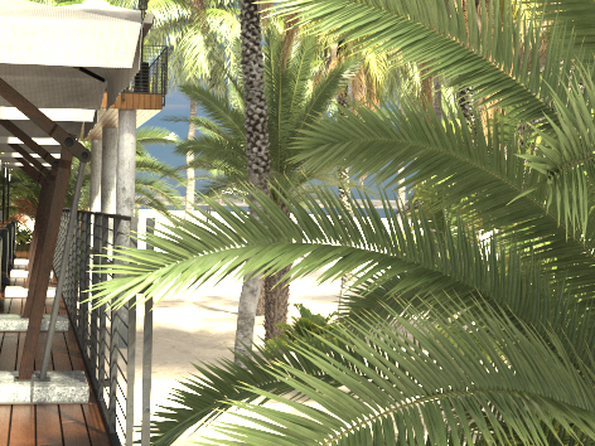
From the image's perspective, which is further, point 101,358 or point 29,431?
point 101,358

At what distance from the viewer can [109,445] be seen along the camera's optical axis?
4.92m

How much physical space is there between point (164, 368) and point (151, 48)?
3323cm

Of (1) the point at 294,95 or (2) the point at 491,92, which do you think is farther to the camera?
(1) the point at 294,95

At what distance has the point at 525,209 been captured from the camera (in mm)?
4833

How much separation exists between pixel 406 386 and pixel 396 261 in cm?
115

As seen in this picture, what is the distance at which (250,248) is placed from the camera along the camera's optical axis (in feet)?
13.7

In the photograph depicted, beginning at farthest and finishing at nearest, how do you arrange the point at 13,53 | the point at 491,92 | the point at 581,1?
the point at 13,53, the point at 581,1, the point at 491,92

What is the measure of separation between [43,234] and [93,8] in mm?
15124

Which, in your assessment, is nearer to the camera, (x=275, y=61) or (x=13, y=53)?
(x=13, y=53)

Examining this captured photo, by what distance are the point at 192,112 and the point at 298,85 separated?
99.9ft

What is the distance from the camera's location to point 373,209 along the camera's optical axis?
429 cm

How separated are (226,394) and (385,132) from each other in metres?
1.43

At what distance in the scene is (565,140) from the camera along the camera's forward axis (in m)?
2.33

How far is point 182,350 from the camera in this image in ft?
73.7

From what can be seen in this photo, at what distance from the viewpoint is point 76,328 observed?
926cm

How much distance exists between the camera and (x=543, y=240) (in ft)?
15.5

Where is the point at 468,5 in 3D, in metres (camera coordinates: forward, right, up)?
(3.73, 0.58, 0.73)

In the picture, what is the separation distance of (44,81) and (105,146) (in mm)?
20875

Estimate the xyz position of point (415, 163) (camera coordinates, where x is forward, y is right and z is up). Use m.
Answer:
(5.18, 0.54, 0.28)

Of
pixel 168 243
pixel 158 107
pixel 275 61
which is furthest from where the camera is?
pixel 158 107

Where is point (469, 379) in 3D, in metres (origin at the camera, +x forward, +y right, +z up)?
(3.17, 0.48, -0.43)

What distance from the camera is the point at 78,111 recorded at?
8306 millimetres
